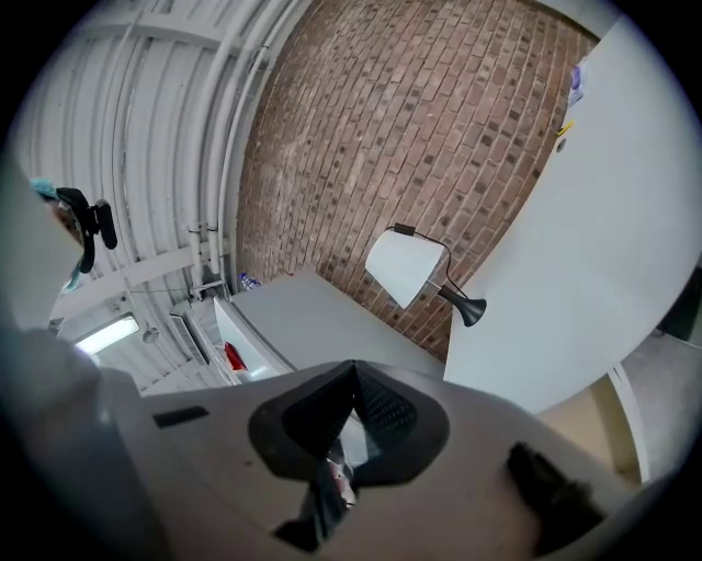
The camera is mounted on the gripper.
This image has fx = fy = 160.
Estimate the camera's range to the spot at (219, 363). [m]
0.819 m

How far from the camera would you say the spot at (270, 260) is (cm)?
130.9 cm

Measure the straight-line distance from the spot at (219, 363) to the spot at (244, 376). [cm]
23.8 cm

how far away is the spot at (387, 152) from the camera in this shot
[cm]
64.1 cm

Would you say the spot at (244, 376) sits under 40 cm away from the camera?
no

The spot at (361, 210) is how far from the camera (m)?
0.803 m

